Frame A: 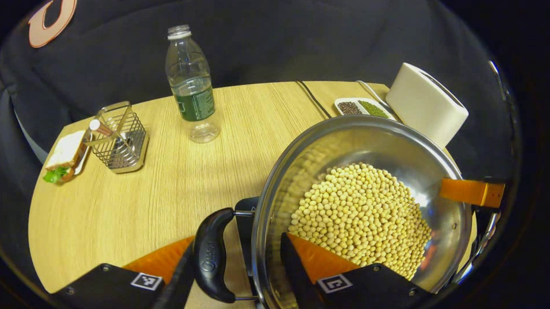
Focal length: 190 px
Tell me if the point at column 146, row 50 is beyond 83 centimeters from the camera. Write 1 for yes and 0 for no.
0
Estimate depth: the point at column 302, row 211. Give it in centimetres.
The distance between the camera and the point at column 302, row 211 comes out to 19.6 centimeters.
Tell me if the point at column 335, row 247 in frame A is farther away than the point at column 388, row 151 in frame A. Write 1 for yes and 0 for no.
0
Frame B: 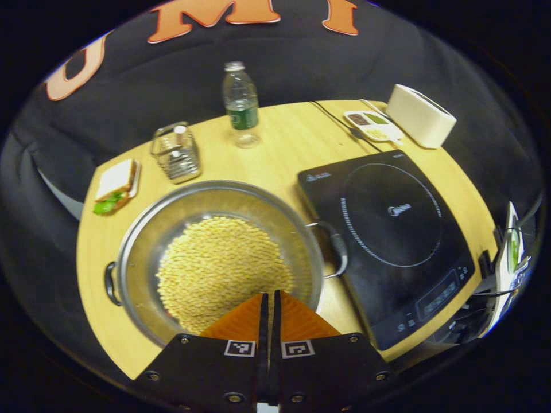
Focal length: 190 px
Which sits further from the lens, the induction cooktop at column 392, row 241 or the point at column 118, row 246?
From the camera's viewpoint, the farther of the point at column 118, row 246 and the induction cooktop at column 392, row 241 is the point at column 118, row 246.
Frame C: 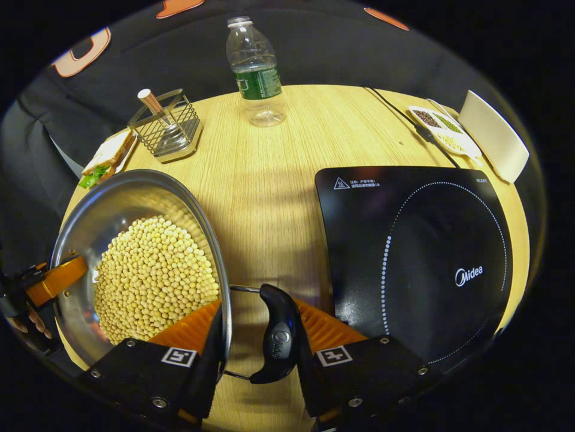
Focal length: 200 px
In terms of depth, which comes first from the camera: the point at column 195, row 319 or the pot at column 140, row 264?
Comparing the point at column 195, row 319 with the pot at column 140, row 264, the nearer to the camera is the point at column 195, row 319.
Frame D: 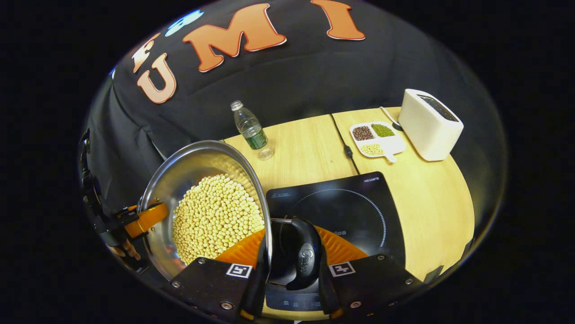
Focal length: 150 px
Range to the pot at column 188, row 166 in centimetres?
The range from the camera to the pot at column 188, row 166 is 20.0 centimeters.
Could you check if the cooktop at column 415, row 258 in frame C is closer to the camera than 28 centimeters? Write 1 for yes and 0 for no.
1
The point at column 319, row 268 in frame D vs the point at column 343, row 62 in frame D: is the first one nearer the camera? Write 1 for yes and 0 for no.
1
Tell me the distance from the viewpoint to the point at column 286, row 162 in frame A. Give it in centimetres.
The distance between the lens and the point at column 286, row 162 in frame A is 15.8 centimeters.
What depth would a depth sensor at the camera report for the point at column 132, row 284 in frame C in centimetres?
The depth of the point at column 132, row 284 in frame C is 14.4 centimeters.
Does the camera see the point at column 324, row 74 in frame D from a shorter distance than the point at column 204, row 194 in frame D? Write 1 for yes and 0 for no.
0
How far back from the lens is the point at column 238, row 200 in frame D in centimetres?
The distance between the lens and the point at column 238, row 200 in frame D is 18.8 centimeters.
